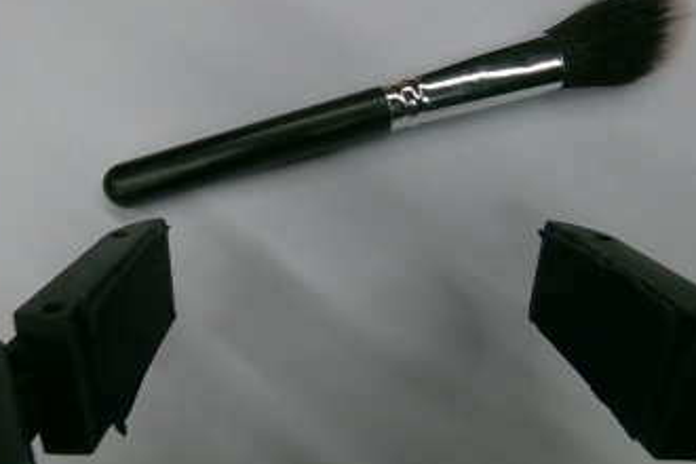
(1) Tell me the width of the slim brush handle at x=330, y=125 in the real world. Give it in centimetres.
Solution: A gripper closing on the slim brush handle at x=330, y=125 needs an opening of about 1.1 cm.
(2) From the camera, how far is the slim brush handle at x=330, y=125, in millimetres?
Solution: Seen from the camera, the slim brush handle at x=330, y=125 lies at a depth of 114 mm.
